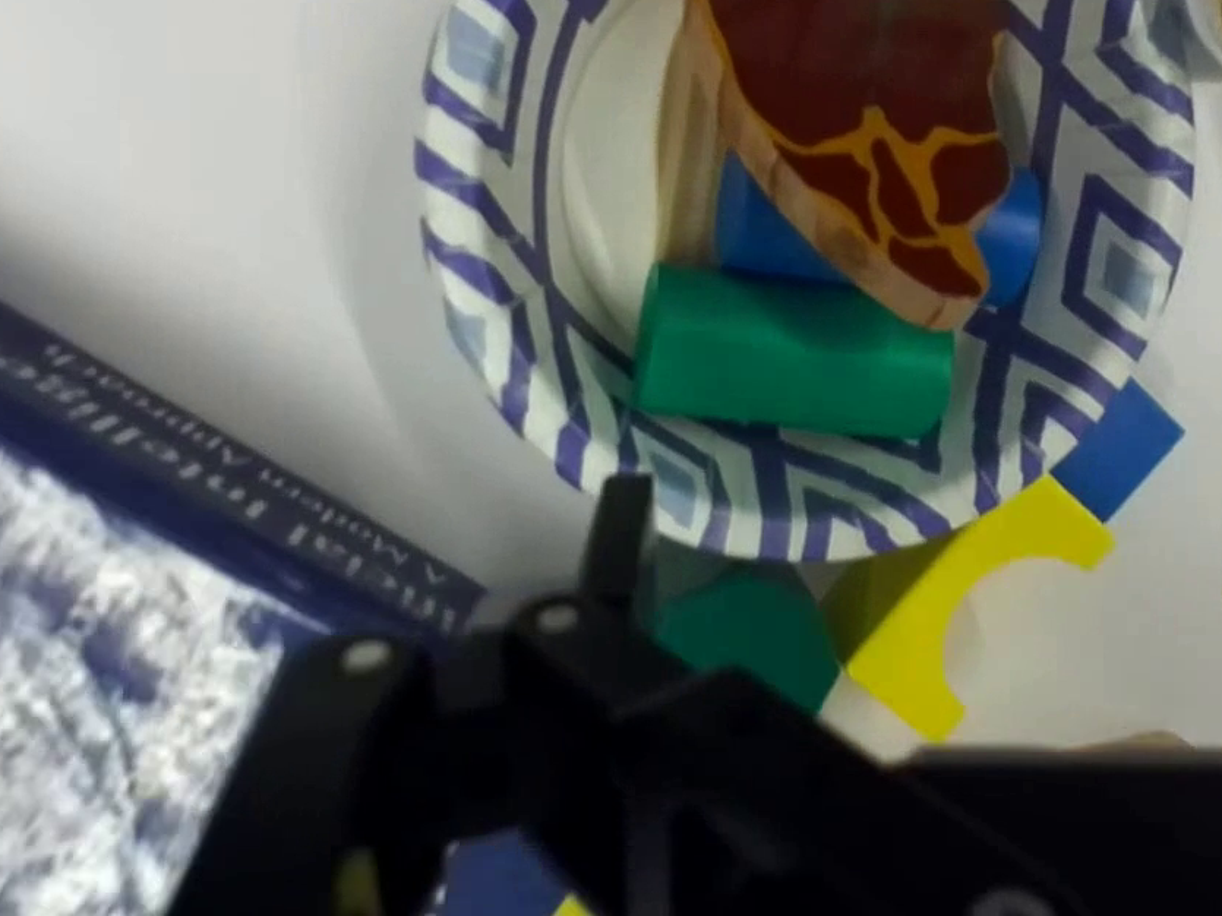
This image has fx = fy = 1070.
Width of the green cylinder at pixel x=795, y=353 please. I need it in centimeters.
I'd say 3.1 centimeters.

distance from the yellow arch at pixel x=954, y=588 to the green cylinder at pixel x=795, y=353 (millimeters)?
65 millimeters

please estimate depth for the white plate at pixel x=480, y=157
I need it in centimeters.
19.8 centimeters.

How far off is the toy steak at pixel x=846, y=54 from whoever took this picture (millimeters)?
208 millimeters from the camera.

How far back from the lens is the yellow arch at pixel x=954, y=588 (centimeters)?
Its depth is about 23.5 centimeters.

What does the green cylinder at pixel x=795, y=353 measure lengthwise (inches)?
Probably 2.6 inches.

